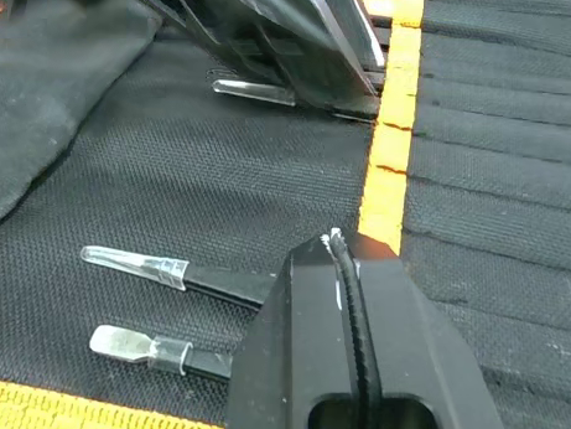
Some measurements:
For the tweezers @ column 254, row 92 versus the spot at column 129, row 355, closer to the camera is the spot at column 129, row 355.
The estimated depth of the spot at column 419, row 25 from the camera is 0.17m.
Of the spot at column 79, row 373 and the spot at column 475, row 41, the one sitting further away is the spot at column 475, row 41.
The spot at column 203, row 88 lies at roughly 0.15m from the camera.
The estimated depth of the spot at column 99, row 345 from the camera is 0.10m.
